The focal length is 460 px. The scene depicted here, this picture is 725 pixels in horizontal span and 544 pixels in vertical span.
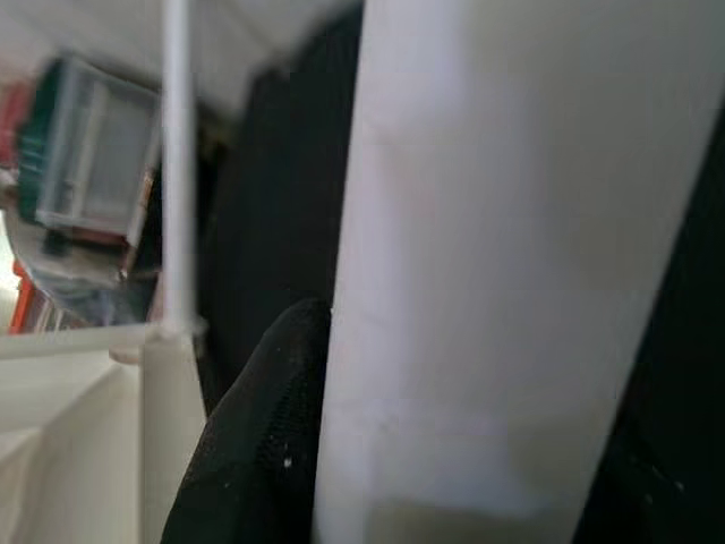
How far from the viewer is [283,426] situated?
0.06m

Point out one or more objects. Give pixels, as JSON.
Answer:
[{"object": "clear storage box", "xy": [97, 147]}]

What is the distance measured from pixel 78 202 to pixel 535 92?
1.05m

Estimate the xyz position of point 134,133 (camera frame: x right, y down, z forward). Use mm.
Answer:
(-453, -260, 921)

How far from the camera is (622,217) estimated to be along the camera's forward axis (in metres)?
0.05

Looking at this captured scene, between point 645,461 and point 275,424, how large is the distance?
0.05 metres

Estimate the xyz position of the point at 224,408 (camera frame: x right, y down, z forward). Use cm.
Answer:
(-1.9, 2.1, 6.6)

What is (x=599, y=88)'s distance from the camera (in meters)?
0.05

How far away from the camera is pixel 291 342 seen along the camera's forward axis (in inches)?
2.82

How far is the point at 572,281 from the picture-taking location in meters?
0.05

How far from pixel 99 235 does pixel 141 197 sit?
162 mm

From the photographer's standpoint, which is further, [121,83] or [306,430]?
[121,83]

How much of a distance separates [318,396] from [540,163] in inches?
1.66

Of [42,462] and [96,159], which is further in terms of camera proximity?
[96,159]

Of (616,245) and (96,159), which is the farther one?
(96,159)

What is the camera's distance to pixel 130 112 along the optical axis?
0.91 meters

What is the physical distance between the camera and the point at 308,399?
0.212 feet

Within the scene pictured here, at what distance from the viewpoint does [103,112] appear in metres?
0.89
